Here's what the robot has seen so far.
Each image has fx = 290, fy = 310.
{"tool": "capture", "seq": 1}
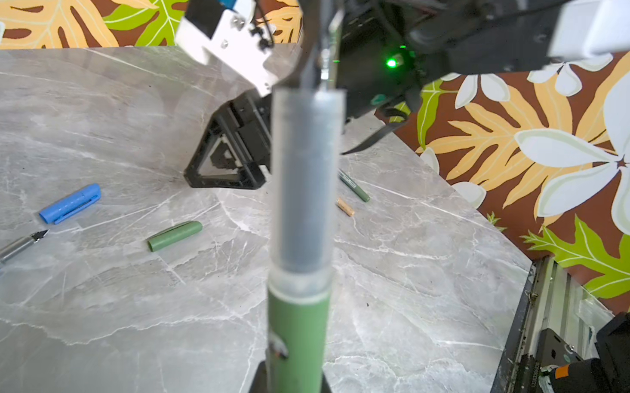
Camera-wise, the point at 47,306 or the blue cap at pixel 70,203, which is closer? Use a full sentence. Comparing the point at 47,306 with the blue cap at pixel 70,203, the nearer to the camera is the point at 47,306.
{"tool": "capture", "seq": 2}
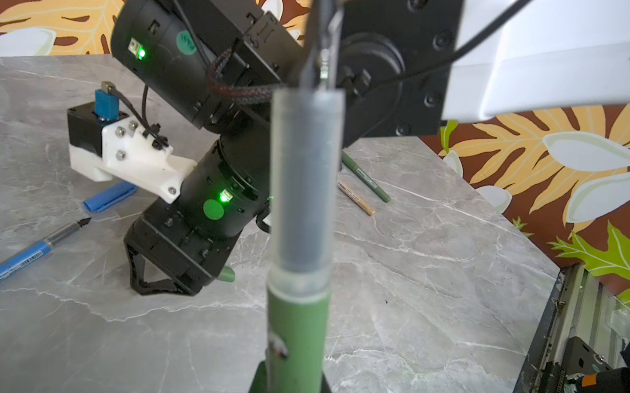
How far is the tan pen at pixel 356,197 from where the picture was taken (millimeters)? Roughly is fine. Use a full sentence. The depth of the tan pen at pixel 356,197 is 463 millimeters.
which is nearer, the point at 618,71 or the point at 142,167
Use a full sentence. Comparing the point at 618,71 with the point at 142,167, the nearer to the camera is the point at 618,71.
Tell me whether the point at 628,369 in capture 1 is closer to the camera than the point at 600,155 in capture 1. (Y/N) Y
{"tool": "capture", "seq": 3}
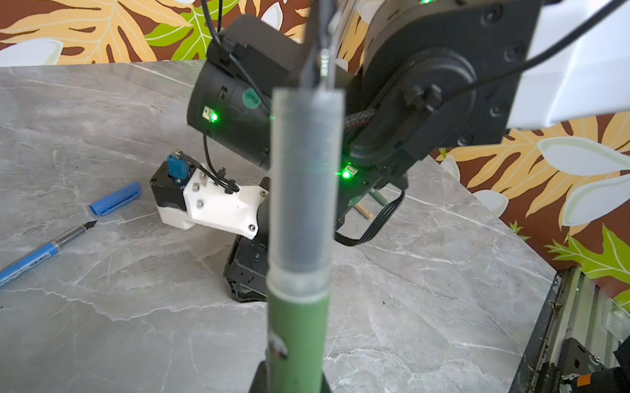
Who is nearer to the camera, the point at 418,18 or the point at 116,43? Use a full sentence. Between the point at 418,18 and the point at 116,43, the lens is nearest to the point at 418,18.
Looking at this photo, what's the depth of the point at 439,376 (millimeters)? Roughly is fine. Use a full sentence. The camera is separated from the point at 439,376 by 342 millimeters.
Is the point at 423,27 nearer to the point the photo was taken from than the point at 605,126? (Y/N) Y
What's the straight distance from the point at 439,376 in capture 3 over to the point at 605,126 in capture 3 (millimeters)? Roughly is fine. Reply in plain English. Straight-line distance, the point at 439,376 in capture 3 to the point at 605,126 in capture 3: 493 millimeters.
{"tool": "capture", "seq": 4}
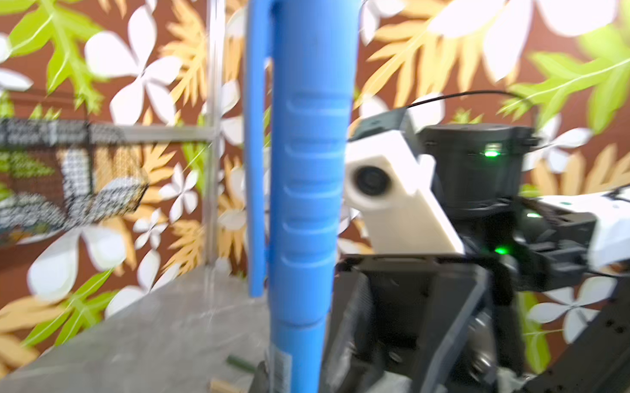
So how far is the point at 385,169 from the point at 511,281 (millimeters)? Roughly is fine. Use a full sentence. In the real scene, the point at 385,169 and the point at 511,281 are separated by 87 millimeters, point to point.
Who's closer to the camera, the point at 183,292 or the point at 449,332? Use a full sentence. Depth-wise, of the point at 183,292 and the point at 449,332, the nearer is the point at 449,332.
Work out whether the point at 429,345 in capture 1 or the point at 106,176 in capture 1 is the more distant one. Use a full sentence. Of the two, the point at 429,345 in capture 1 and the point at 106,176 in capture 1, the farther is the point at 429,345 in capture 1.
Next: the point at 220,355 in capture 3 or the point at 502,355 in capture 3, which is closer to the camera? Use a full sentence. Of the point at 502,355 in capture 3 and the point at 220,355 in capture 3, the one nearer the lens is the point at 220,355 in capture 3.
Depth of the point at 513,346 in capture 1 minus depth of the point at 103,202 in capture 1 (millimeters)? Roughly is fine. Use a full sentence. Relative to the camera, the point at 513,346 in capture 1 is deeper than the point at 103,202 in capture 1 by 136 millimeters.
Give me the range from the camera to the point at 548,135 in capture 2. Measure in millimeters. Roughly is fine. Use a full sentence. The z-distance from the camera to the point at 548,135 in capture 2 is 586 millimeters.
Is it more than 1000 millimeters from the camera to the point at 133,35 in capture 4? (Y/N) N
